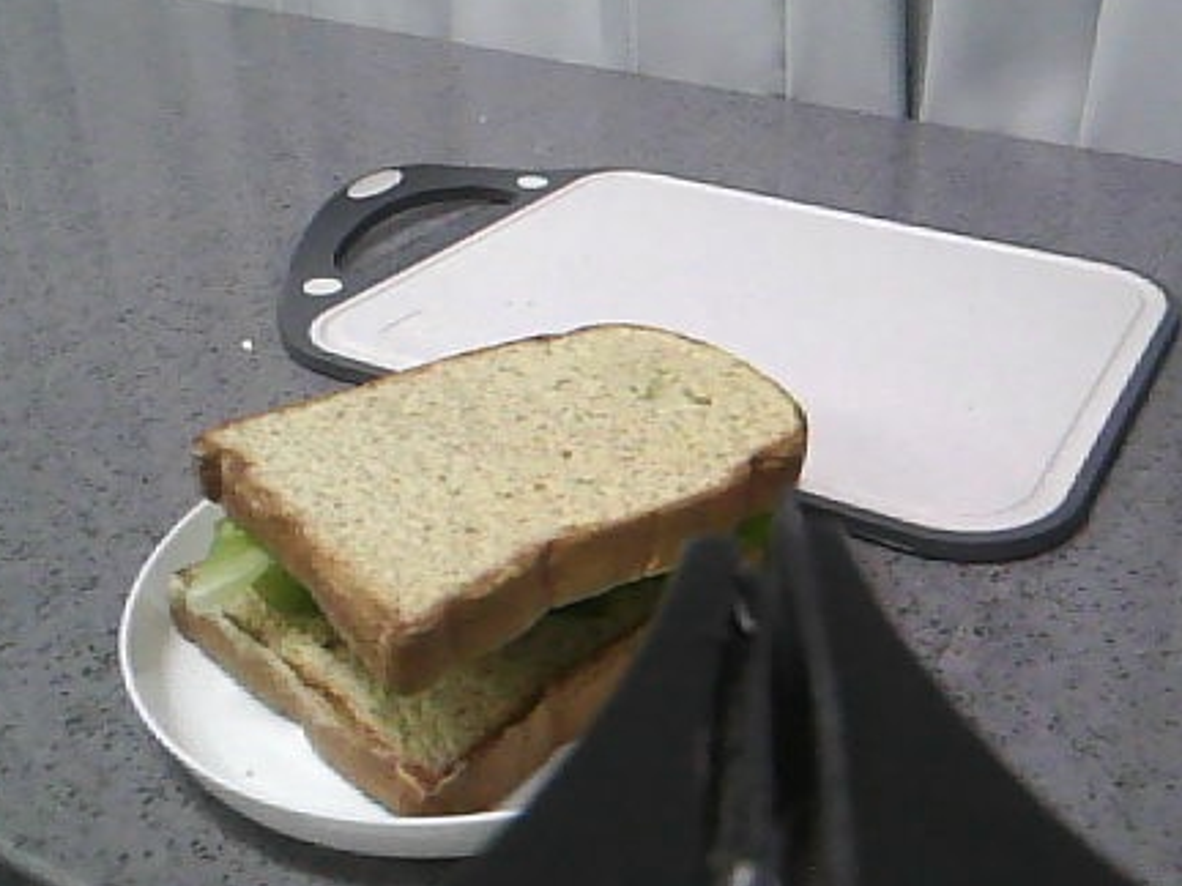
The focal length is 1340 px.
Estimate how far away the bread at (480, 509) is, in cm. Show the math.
Actual span ≈ 13.9 cm
Endpoints: (287, 567), (803, 413)
Span in pixels = √((803 − 287)² + (567 − 413)²) = 538 px
Depth = focal length × actual span / span in pixels = 1340 × 13.9 / 538 = 34.6 cm
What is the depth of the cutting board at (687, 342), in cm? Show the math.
Actual span ≈ 35.3 cm
Endpoints: (290, 264), (1122, 429)
Span in pixels = √((1122 − 290)² + (429 − 264)²) = 848 px
Depth = focal length × actual span / span in pixels = 1340 × 35.3 / 848 = 55.8 cm
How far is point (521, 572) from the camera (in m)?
0.303
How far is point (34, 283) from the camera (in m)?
0.583
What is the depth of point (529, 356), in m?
0.403
